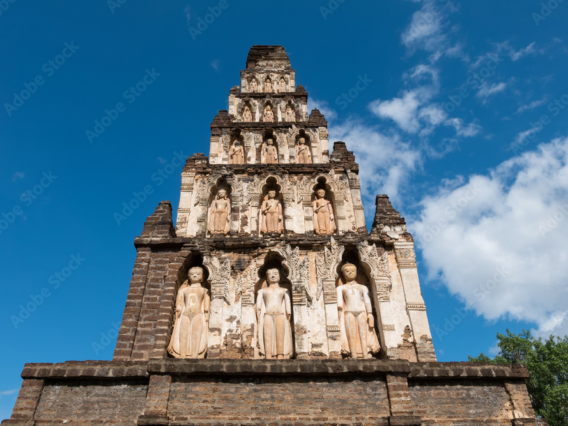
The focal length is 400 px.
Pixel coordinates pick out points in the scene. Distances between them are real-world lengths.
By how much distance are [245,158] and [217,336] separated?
6.36m

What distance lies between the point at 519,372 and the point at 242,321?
6.28 metres

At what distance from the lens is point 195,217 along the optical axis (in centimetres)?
1186

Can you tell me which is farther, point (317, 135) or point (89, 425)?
point (317, 135)

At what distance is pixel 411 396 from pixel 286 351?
9.41ft

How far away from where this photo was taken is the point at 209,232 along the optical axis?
11.6m

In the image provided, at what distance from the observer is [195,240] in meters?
10.9

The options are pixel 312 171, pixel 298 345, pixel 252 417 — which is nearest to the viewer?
pixel 252 417

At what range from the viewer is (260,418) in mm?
7802

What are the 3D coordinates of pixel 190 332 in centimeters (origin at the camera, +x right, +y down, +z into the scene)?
(-226, 288, 969)

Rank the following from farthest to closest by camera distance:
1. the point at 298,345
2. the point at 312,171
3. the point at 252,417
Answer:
1. the point at 312,171
2. the point at 298,345
3. the point at 252,417

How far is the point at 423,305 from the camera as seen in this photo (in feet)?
32.4

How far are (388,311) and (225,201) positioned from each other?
577 centimetres

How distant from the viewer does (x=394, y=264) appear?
10686 millimetres

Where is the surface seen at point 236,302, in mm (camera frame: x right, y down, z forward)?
(-1199, 2242, 10069)

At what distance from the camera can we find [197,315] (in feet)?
32.6

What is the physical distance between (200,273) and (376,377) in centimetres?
504

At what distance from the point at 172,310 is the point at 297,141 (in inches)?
290

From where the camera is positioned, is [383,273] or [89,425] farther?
[383,273]

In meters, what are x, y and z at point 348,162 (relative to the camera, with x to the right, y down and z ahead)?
(2.11, -1.65, 13.08)

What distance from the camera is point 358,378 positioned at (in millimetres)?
8342

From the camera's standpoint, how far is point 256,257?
10.8 metres

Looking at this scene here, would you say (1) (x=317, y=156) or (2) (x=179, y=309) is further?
(1) (x=317, y=156)
